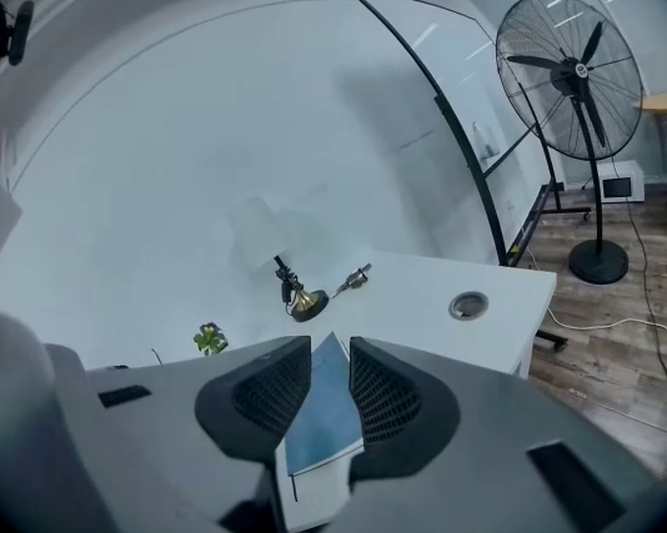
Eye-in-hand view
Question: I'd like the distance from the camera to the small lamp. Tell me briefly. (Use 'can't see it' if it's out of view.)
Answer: Somewhere near 0.575 m.

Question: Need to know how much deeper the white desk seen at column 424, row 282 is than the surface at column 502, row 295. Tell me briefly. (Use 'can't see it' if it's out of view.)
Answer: Looks like 0.155 m.

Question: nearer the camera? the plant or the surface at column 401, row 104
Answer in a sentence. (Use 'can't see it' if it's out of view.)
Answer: The closer one is the plant.

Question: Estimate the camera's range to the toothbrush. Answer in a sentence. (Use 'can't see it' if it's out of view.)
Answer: can't see it

